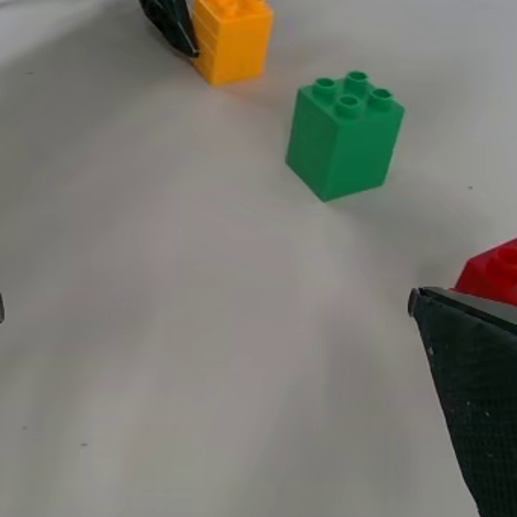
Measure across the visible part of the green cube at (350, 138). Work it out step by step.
True size ≈ 4.2 cm
Edge pixels: (292, 122), (394, 151)
Size in pixels = √((394 - 292)² + (151 - 122)²) = 106 px
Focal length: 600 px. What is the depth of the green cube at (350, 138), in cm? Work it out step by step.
Depth = focal length × true size / size in pixels = 600 × 4.2 / 106 = 23.8 cm
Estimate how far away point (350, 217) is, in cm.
23.3
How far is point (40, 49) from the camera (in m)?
0.336
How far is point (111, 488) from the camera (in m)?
0.155
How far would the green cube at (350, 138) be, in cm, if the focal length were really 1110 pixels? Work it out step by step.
Depth = focal length × true size / size in pixels = 1110 × 4.2 / 106 = 44.0 cm
